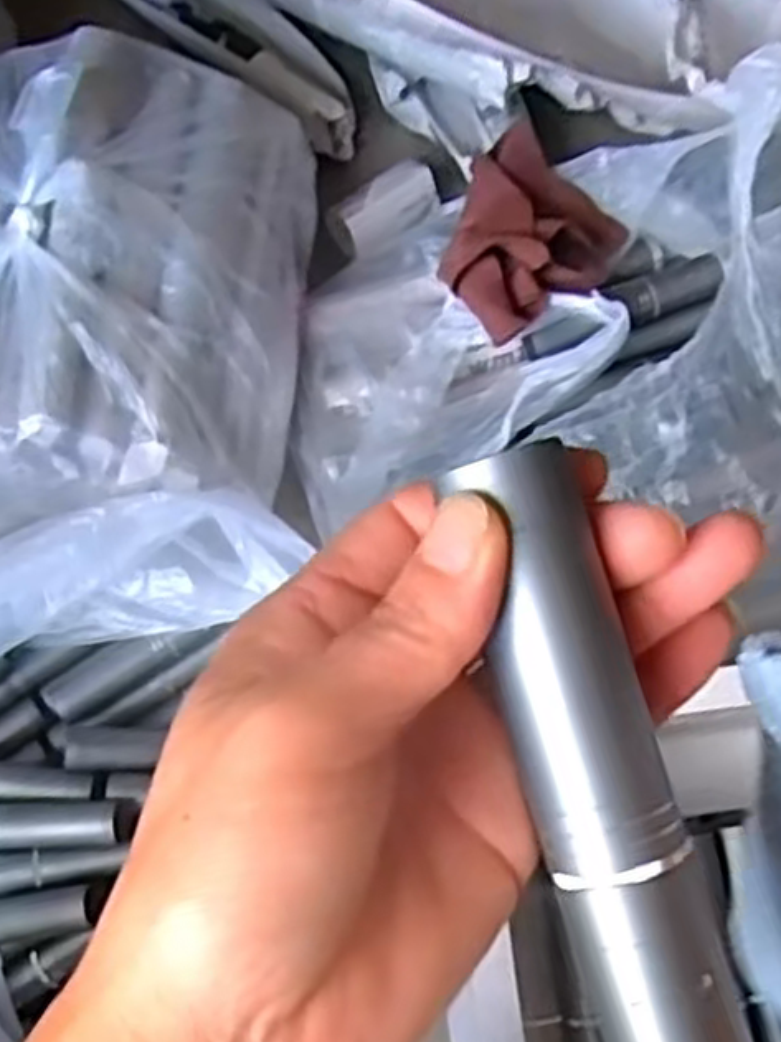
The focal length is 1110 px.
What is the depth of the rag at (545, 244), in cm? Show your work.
Edge pixels: (477, 158), (593, 289)
Actual size ≈ 10.8 cm
Size in pixels = √((593 - 477)² + (289 - 158)²) = 175 px
Depth = focal length × actual size / size in pixels = 1110 × 10.8 / 175 = 68.5 cm
